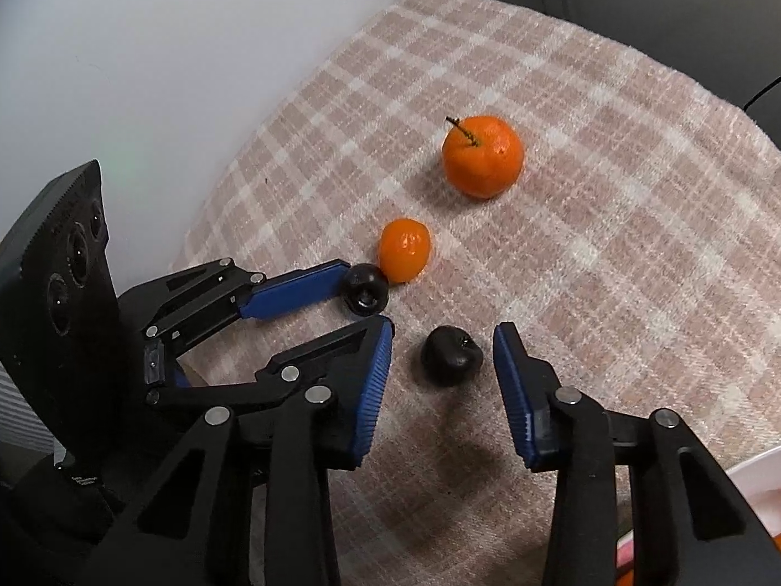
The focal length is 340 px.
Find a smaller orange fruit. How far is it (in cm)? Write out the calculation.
Pixel: (403, 250)
Edge pixels: (404, 218), (404, 282)
Size in pixels = 282 - 218 = 64 px
Real size: about 2.8 cm
Distance from the camera = focal length * real size / size in pixels = 340 * 2.8 / 64 = 14.9 cm
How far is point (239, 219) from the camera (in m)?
0.217
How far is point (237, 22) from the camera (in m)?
0.184
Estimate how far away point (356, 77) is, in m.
0.227
